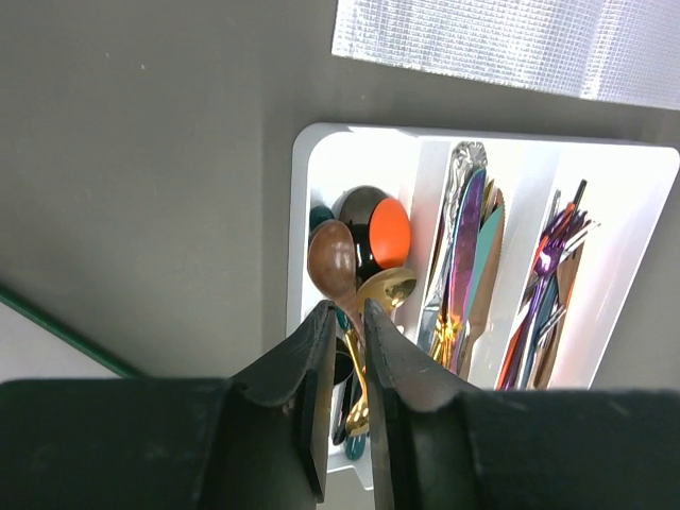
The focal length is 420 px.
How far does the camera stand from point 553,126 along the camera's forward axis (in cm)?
28.0

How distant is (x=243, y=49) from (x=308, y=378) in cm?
17.9

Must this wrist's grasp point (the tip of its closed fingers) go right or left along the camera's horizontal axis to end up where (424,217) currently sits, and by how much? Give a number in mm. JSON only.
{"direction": "right", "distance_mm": 47}

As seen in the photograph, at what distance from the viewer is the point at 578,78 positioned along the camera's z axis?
0.271 m

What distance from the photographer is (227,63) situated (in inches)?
7.96

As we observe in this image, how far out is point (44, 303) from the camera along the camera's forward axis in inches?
8.62

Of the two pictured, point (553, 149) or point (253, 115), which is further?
point (553, 149)

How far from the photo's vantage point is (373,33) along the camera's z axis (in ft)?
0.715

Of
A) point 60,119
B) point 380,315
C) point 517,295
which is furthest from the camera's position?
point 517,295

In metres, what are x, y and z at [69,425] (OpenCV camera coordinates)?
(-0.022, 0.013, 0.032)

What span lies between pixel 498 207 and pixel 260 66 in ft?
0.583

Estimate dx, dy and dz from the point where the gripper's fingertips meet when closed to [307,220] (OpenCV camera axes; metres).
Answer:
(-0.020, -0.037, 0.062)

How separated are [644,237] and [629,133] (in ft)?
0.258

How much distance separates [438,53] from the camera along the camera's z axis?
23.3cm

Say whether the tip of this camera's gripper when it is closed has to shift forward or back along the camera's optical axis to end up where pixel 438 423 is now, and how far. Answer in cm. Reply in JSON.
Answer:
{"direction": "back", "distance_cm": 10.9}

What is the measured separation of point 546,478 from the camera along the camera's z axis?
0.096ft

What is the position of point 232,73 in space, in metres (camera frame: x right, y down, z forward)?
(-0.056, -0.090, 0.205)

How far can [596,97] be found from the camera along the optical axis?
0.282 m

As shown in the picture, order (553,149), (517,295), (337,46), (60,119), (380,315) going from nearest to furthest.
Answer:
(380,315), (60,119), (337,46), (553,149), (517,295)

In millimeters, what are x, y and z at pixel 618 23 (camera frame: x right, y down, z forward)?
(176, -149, 264)

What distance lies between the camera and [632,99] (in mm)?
294

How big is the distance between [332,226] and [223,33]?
10.7 cm

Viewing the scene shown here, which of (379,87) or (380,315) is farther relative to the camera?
(379,87)

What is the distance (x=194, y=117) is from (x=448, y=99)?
146mm

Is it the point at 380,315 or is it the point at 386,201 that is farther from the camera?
the point at 386,201

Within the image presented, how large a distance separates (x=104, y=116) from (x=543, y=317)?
0.332 meters

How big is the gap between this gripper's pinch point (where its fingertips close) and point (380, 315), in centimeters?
2.4
